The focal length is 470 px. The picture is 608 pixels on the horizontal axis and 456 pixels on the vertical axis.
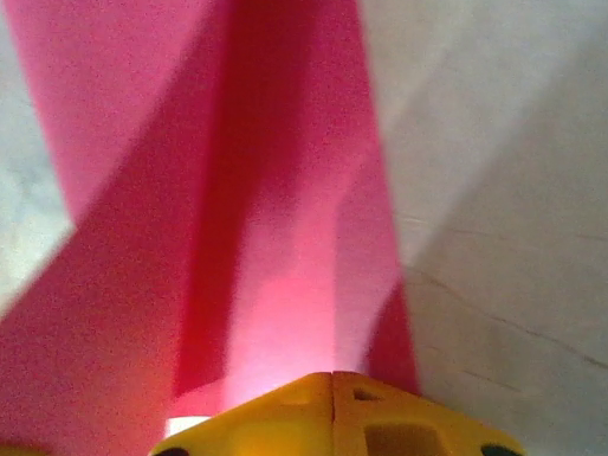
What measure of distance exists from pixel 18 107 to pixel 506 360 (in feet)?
0.51

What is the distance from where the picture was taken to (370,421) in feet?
0.23

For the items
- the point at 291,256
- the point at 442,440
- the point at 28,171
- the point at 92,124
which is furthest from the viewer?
the point at 28,171

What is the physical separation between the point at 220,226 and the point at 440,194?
4.8 cm

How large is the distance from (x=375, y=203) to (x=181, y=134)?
0.04 metres

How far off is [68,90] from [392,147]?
0.318ft

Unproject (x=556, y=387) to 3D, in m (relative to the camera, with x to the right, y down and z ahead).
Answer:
(0.035, 0.022, 0.063)

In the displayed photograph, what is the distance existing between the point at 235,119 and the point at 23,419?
0.06 metres

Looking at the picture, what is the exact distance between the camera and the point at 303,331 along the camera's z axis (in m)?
0.10

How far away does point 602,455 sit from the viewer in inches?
2.44

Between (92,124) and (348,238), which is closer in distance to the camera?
(348,238)

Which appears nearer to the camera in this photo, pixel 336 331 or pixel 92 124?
pixel 336 331

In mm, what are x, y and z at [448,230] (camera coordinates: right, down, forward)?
(20, 0, 65)

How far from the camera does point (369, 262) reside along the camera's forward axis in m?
0.08

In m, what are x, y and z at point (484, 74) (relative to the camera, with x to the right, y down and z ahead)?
(0.021, -0.018, 0.053)

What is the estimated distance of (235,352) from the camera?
11.2 centimetres

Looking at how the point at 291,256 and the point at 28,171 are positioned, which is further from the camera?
the point at 28,171

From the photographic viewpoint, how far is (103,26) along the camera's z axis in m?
0.10

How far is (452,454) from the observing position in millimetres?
61

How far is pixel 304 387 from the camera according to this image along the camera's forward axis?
8.3 cm

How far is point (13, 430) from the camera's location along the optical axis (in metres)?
0.07

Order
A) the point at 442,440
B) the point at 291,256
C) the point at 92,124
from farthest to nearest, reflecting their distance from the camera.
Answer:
the point at 92,124 > the point at 291,256 > the point at 442,440
